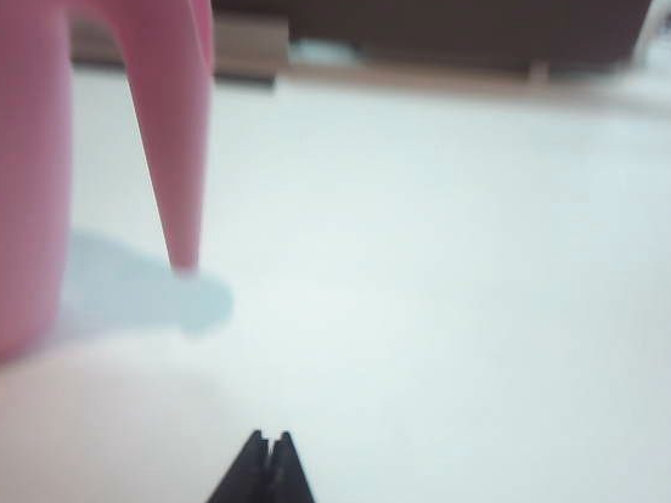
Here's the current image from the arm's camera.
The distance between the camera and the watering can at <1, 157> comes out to 205 millimetres.
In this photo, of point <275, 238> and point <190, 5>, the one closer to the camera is point <190, 5>.
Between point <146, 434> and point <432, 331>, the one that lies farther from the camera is point <432, 331>.
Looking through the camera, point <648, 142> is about 586 millimetres away.
